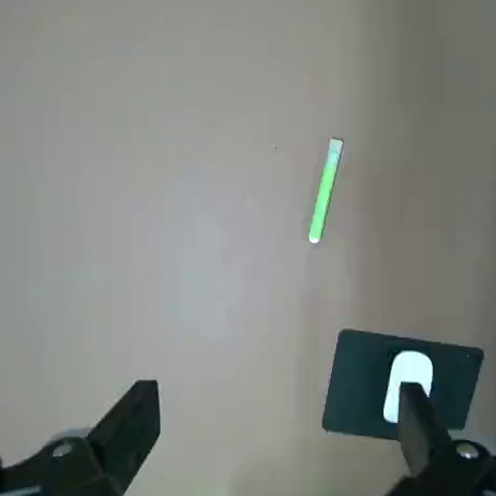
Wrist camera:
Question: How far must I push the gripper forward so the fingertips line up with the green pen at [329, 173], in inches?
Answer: roughly 15.3 inches

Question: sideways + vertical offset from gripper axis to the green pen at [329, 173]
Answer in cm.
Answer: right: 3.4 centimetres, up: 10.4 centimetres

